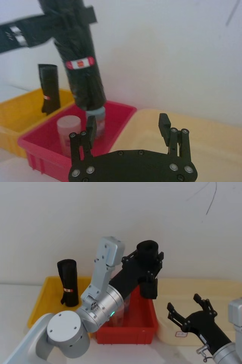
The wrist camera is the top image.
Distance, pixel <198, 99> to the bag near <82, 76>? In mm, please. 322 millimetres
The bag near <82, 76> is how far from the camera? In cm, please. 19.7 centimetres
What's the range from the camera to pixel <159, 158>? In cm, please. 11.0 centimetres
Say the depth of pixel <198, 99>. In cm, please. 38.8 centimetres
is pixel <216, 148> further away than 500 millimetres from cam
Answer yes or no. no
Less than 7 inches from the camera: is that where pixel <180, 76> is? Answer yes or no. no
